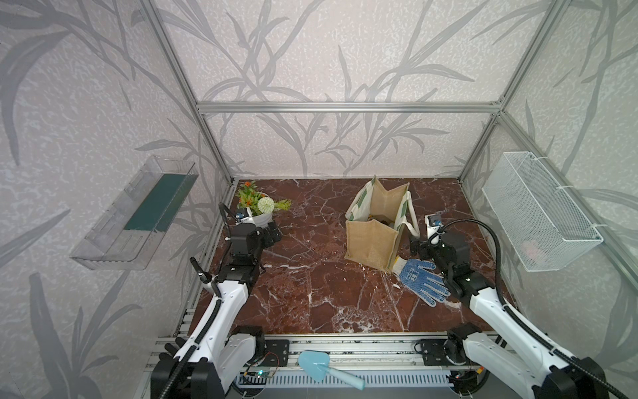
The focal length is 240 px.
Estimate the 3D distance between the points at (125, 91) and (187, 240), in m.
0.531
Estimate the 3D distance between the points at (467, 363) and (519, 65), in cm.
99.7
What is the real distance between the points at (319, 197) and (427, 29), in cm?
75.3
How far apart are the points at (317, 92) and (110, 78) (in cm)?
60.5
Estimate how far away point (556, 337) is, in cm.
75.3
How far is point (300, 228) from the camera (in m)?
1.054
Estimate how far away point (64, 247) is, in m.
0.518
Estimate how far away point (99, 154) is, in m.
0.593
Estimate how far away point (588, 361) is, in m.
0.409
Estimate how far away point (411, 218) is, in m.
0.914
